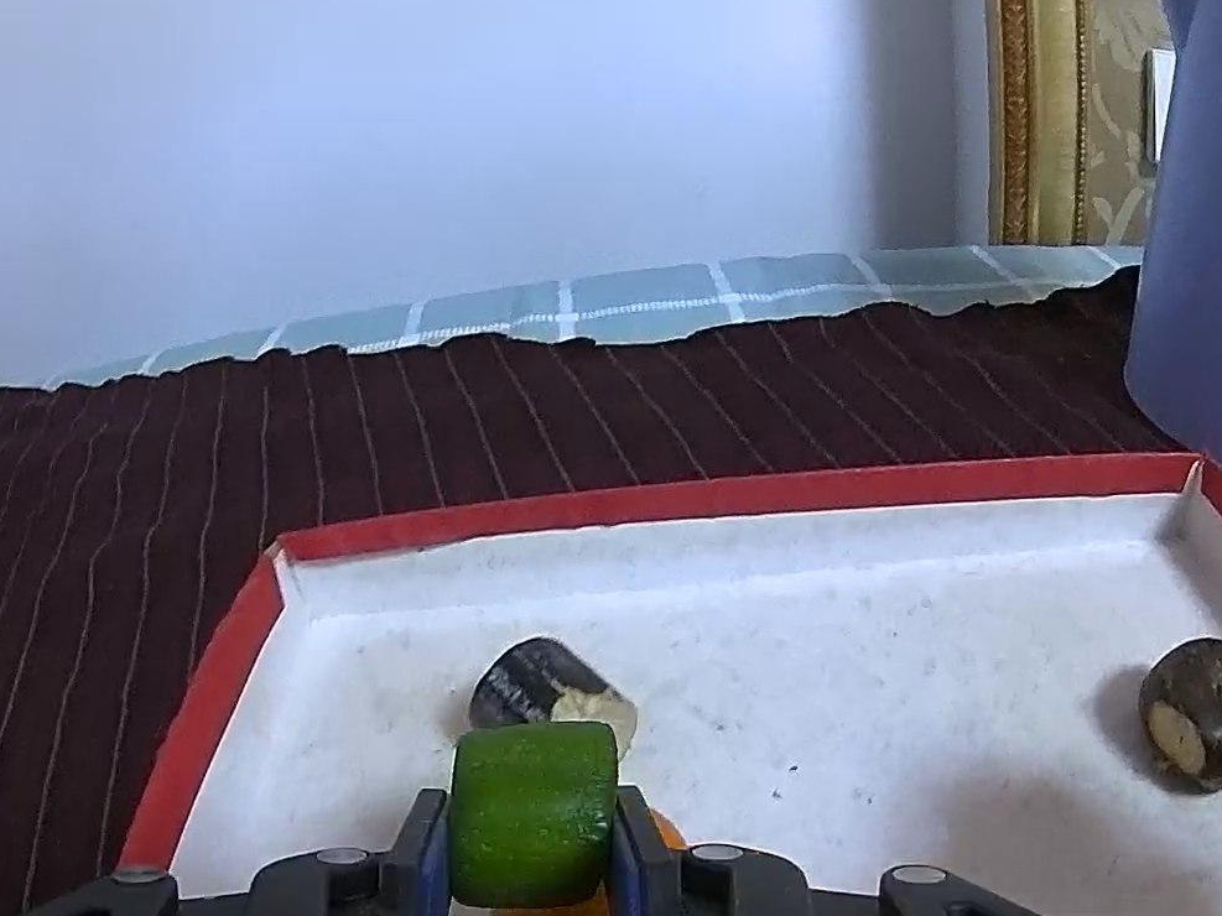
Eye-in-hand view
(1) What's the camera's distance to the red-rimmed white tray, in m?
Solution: about 0.247 meters
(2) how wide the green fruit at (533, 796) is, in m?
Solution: about 0.025 meters
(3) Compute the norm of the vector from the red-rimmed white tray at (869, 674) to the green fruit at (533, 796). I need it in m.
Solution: about 0.146 meters
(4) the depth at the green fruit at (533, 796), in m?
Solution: about 0.136 meters
